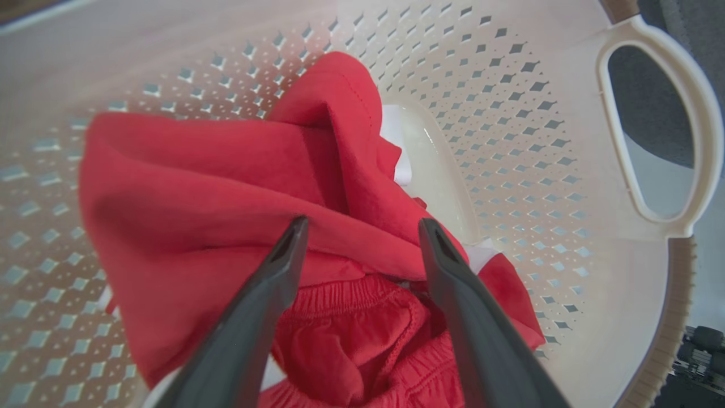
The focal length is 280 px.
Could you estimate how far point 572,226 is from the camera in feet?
0.63

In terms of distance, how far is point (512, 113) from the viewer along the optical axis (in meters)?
0.19

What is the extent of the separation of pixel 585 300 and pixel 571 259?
0.03m

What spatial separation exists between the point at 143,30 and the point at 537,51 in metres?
0.20

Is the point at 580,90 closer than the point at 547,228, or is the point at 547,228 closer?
the point at 580,90

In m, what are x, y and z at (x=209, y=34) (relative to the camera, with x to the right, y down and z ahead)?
(-0.057, -0.068, 0.096)

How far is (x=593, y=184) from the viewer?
17.5cm

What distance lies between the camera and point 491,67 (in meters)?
0.18

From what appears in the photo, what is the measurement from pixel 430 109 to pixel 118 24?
211 millimetres

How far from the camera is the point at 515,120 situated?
0.20 metres

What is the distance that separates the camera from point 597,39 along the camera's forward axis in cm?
14.0

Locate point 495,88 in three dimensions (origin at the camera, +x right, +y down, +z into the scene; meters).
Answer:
(0.093, -0.093, 0.191)

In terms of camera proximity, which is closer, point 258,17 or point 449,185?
point 258,17

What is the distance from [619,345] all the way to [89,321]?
0.26 m

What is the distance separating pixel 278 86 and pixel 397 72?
105 mm

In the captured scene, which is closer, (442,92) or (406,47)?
(406,47)

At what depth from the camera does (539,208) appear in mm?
208

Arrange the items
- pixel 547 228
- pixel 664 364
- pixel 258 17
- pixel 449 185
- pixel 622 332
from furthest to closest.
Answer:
pixel 449 185 → pixel 547 228 → pixel 622 332 → pixel 664 364 → pixel 258 17

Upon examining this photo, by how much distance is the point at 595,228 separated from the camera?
0.591 feet

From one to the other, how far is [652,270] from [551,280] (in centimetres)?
5.6

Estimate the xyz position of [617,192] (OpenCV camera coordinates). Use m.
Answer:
(0.159, -0.017, 0.165)

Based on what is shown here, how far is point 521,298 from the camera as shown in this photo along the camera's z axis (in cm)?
17.4

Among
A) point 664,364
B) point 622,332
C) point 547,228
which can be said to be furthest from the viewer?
point 547,228
